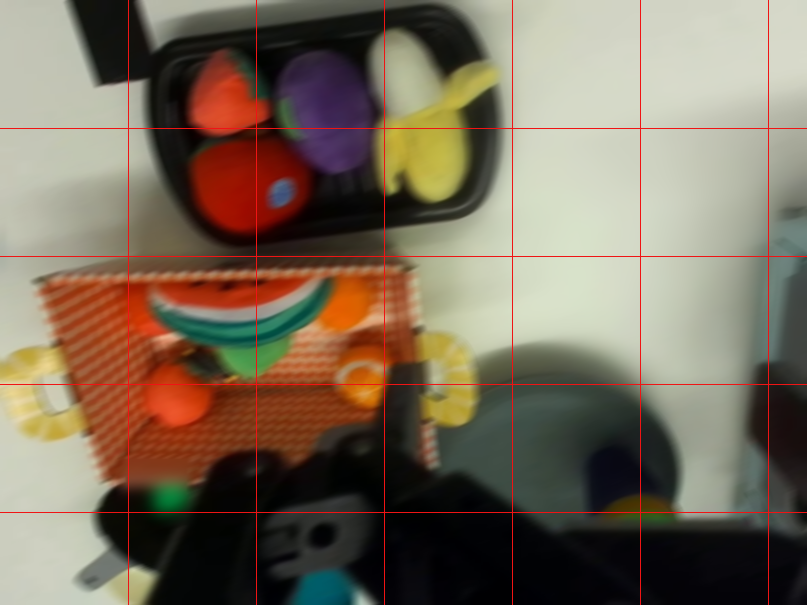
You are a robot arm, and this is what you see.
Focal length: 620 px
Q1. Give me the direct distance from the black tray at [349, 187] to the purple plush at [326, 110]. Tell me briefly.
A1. Roughly 9.4 centimeters in a straight line.

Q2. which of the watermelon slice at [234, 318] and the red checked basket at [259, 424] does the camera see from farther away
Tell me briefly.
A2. the red checked basket

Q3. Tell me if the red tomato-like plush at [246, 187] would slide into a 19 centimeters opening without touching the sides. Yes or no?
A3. yes

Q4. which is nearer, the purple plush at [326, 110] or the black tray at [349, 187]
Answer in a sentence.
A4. The purple plush is in front.

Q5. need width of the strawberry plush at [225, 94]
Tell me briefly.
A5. Just about 5.3 centimeters.

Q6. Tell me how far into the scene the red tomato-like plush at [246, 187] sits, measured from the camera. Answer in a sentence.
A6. The camera is 43.1 centimeters from the red tomato-like plush at [246, 187].

